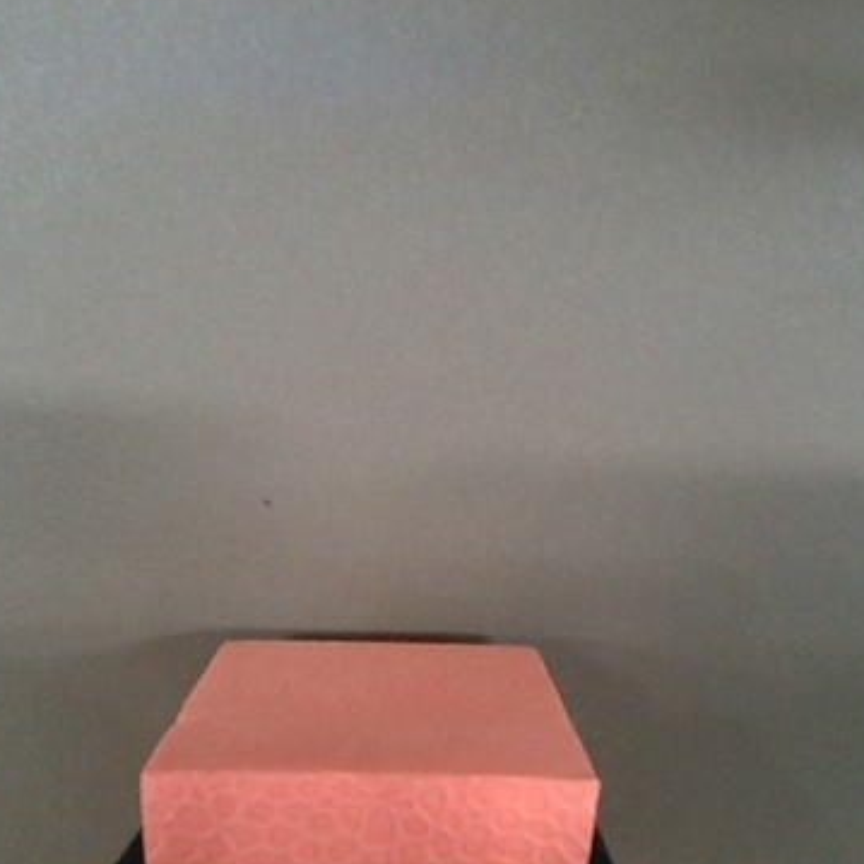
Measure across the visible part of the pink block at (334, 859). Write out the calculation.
True span ≈ 5.9 cm
Opposite edges: (148, 859), (586, 859)
Span in pixels = 586 − 148 = 438 px
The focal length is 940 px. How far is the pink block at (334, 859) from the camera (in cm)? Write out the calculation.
Depth = focal length × true span / span in pixels = 940 × 5.9 / 438 = 12.7 cm
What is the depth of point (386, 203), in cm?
17.2
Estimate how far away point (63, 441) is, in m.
0.178
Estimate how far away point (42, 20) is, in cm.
16.0
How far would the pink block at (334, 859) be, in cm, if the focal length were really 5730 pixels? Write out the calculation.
Depth = focal length × true span / span in pixels = 5730 × 5.9 / 438 = 77.2 cm
